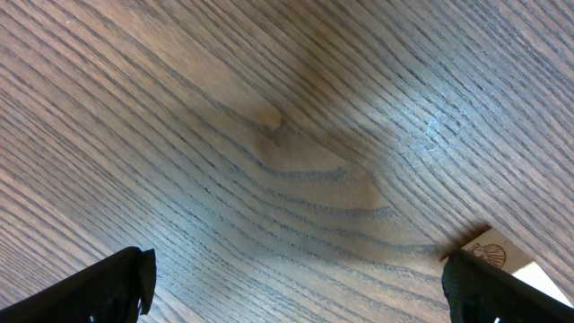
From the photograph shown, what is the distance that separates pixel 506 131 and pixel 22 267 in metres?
0.273

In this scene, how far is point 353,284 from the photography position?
6.16 inches

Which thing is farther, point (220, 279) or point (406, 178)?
point (220, 279)

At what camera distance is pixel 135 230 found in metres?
0.160

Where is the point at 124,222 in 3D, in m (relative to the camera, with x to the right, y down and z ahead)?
(-0.091, 0.033, 0.160)

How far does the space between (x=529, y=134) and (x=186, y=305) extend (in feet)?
0.651

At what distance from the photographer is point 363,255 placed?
0.498 ft

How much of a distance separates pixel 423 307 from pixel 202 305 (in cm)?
12.4

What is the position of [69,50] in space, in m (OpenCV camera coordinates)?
(-0.107, -0.055, 0.140)

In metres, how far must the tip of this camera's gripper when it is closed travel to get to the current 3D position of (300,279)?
0.070

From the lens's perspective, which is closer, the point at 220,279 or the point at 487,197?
the point at 487,197

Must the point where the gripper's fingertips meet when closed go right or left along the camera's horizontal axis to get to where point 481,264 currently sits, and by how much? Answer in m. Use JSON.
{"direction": "right", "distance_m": 0.054}

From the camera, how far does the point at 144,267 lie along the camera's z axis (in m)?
0.094

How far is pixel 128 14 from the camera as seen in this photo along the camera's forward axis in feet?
0.440

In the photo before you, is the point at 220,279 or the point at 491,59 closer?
the point at 491,59

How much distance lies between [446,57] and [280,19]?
0.246 ft

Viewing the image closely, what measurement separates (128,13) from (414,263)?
186mm

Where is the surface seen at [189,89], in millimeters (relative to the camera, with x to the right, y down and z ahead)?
(-47, -35, 140)

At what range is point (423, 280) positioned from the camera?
5.99 inches

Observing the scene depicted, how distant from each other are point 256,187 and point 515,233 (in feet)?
0.425

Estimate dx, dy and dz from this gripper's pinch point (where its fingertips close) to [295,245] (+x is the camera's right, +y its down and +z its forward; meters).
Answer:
(0.005, 0.010, 0.059)

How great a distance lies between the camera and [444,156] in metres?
0.136

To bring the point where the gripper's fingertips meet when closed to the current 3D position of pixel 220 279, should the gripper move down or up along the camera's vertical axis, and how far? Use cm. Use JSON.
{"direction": "down", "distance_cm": 3.2}

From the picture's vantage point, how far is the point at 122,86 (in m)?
0.142

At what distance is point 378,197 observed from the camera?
0.144 m
